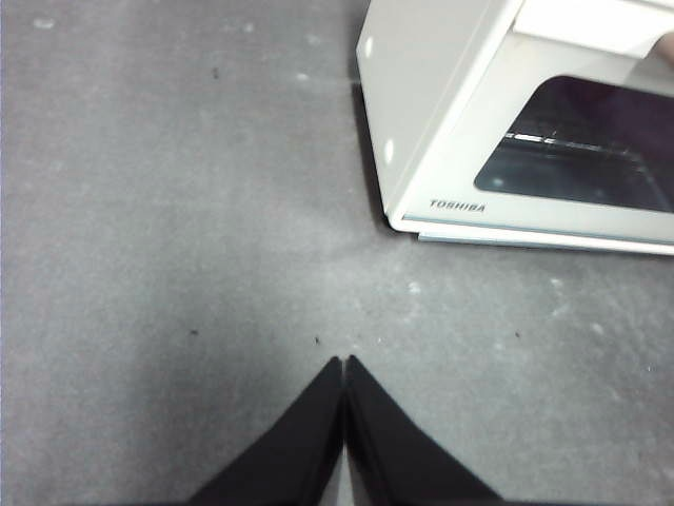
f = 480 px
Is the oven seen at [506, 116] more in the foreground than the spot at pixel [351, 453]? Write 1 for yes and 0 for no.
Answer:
0
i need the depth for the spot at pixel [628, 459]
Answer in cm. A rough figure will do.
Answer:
It's about 31 centimeters away.
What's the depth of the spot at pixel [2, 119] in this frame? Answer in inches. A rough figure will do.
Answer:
About 13 inches from the camera.
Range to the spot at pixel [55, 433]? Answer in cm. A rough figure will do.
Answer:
Somewhere near 24 centimeters.
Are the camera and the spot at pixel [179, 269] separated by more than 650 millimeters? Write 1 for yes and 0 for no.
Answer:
0
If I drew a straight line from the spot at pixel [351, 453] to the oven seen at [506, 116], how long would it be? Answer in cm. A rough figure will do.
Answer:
Looks like 22 centimeters.
